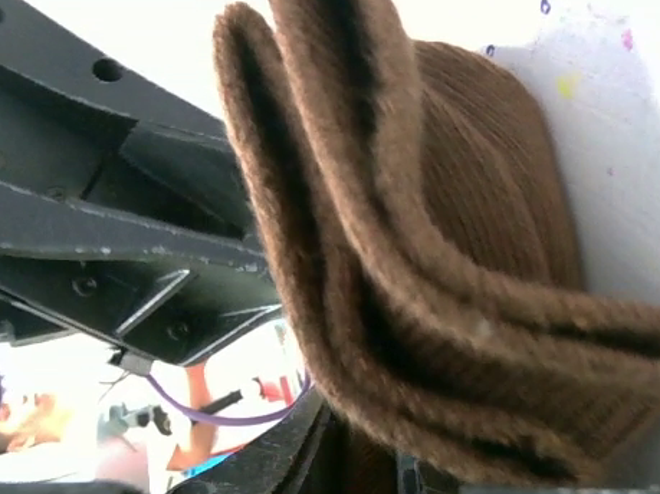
how far left-right is the brown sock located at [397, 158] relative to the hand
Give it in centimeters.
Right 0.6 cm.

Please report the distance between the lens and the brown sock located at [397, 158]. Give it in centimeters.
7.2 cm.

